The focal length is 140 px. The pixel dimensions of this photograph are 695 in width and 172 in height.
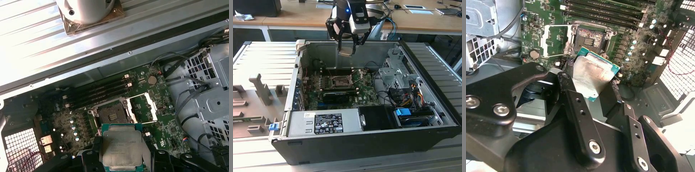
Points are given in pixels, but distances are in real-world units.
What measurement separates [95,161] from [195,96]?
224mm

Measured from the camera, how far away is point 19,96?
234 mm

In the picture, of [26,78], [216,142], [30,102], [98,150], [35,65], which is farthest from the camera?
[35,65]

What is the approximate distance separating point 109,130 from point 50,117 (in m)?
0.224

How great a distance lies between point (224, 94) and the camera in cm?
24.6

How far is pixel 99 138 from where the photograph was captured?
0.491ft

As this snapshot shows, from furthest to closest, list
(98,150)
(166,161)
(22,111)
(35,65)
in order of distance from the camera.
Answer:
1. (35,65)
2. (22,111)
3. (98,150)
4. (166,161)

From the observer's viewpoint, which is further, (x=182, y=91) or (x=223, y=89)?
(x=182, y=91)

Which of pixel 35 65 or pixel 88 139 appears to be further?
pixel 35 65

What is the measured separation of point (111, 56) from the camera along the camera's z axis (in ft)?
0.614

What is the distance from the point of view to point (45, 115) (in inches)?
12.96

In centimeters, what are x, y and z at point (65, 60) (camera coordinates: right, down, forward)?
(-12.4, -6.9, 36.6)

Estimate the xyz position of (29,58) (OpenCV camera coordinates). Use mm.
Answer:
(-220, -77, 370)

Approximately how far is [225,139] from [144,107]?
0.175 metres

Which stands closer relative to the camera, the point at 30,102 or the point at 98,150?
the point at 98,150

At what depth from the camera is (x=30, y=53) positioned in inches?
14.60

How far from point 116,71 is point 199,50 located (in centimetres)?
17.2

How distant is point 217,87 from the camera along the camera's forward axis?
255 mm

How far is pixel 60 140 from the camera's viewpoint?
32.5 centimetres

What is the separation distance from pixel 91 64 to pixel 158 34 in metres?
0.097

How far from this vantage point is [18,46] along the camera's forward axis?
1.223 feet

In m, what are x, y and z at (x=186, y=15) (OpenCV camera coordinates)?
(0.184, -0.182, 0.356)

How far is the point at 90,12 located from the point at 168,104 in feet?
0.919
